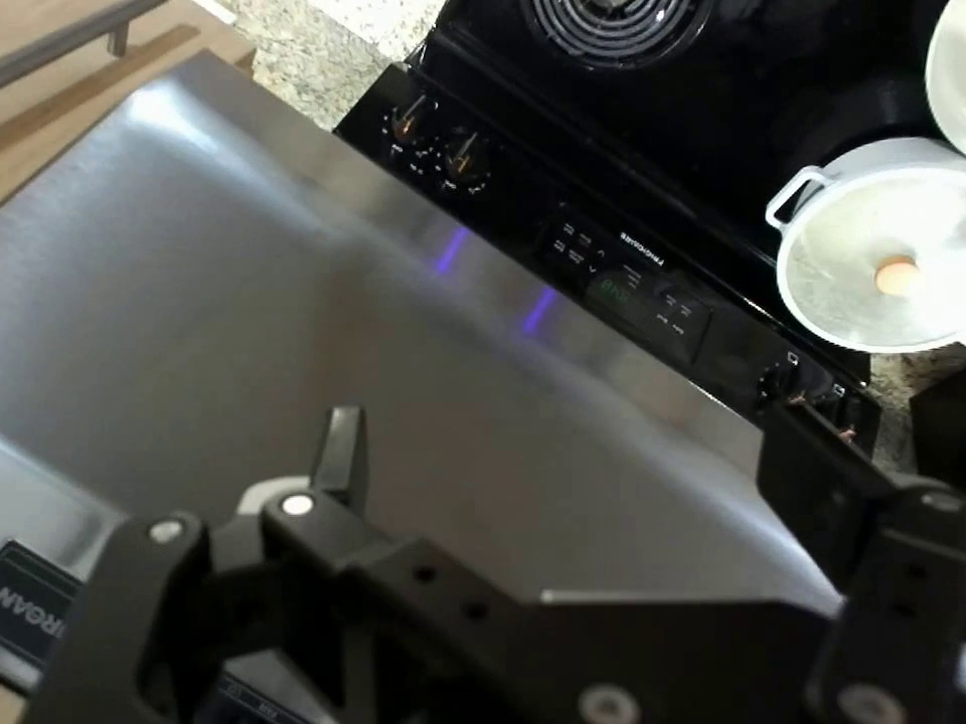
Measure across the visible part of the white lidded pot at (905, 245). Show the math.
Actual size ≈ 25.3 cm
Edge pixels: (886, 139), (920, 350)
Size in the image = √((920 - 886)² + (350 - 139)²) = 214 px
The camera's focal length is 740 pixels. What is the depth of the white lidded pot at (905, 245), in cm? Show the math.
Distance from the camera = focal length × actual size / size in the image = 740 × 25.3 / 214 = 87.5 cm
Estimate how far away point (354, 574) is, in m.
0.092
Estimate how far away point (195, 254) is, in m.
0.236
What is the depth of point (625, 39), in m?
0.908
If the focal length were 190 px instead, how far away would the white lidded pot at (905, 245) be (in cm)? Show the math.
Distance from the camera = focal length × actual size / size in the image = 190 × 25.3 / 214 = 22.5 cm
